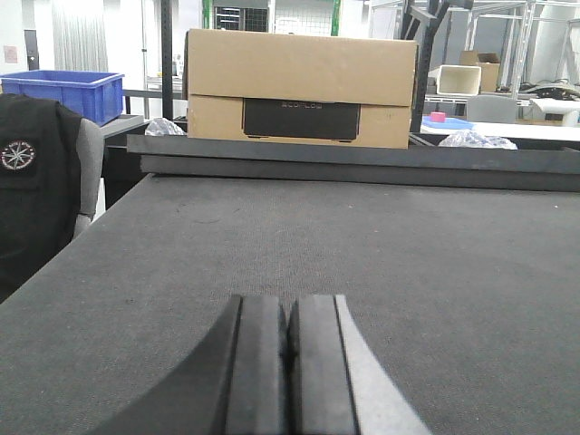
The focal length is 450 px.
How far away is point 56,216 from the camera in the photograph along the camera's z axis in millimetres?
1023

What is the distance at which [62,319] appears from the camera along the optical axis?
407 millimetres

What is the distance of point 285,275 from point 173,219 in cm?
23.9

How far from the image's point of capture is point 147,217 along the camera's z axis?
67.8 centimetres

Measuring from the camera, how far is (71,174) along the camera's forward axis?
3.445 feet

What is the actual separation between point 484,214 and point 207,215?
1.535 ft

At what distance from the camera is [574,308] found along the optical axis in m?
0.471

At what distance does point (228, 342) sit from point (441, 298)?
0.434m

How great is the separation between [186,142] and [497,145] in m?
1.096

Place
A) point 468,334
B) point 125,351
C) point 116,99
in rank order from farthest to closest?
point 116,99 → point 468,334 → point 125,351

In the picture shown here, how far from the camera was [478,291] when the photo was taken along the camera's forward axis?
498 millimetres

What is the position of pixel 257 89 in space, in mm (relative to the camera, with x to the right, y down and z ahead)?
(-42, -215, 886)

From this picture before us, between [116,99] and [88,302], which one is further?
[116,99]

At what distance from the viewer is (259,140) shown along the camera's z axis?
35.60 inches

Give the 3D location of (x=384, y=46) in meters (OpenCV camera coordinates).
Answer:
(0.208, -0.298, 0.886)

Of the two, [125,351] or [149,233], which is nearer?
[125,351]

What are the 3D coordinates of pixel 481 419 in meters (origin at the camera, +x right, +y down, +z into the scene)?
(0.143, 0.156, 0.318)

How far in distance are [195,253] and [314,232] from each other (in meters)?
0.181

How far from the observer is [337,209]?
0.752m

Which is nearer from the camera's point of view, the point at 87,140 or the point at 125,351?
the point at 125,351

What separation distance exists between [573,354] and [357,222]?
0.345 metres

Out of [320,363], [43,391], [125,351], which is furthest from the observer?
[125,351]

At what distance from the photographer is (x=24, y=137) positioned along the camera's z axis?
101.3 cm
